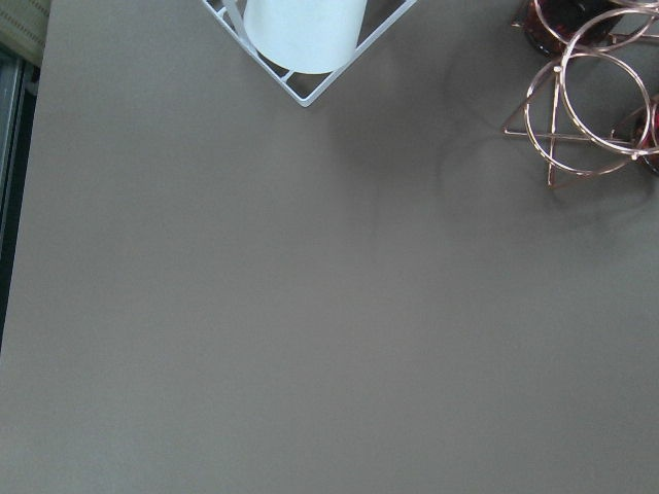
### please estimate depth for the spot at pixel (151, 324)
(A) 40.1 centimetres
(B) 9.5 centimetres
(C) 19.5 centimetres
(A) 40.1 centimetres

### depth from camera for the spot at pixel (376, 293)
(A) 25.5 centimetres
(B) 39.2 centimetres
(B) 39.2 centimetres

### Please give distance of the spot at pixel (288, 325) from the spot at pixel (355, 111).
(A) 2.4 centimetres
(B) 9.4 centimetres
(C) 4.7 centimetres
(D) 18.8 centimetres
(D) 18.8 centimetres

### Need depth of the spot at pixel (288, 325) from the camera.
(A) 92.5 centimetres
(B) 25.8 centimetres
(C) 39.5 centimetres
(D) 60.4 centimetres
(C) 39.5 centimetres

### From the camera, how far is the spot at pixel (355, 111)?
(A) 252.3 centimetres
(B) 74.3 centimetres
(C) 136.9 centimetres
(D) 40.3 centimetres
(D) 40.3 centimetres

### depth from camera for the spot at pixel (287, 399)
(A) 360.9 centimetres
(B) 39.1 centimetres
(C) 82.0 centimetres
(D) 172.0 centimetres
(B) 39.1 centimetres

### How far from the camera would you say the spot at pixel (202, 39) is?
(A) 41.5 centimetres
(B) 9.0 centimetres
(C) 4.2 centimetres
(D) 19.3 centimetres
(A) 41.5 centimetres

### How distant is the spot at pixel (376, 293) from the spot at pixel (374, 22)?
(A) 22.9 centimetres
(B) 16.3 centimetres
(A) 22.9 centimetres

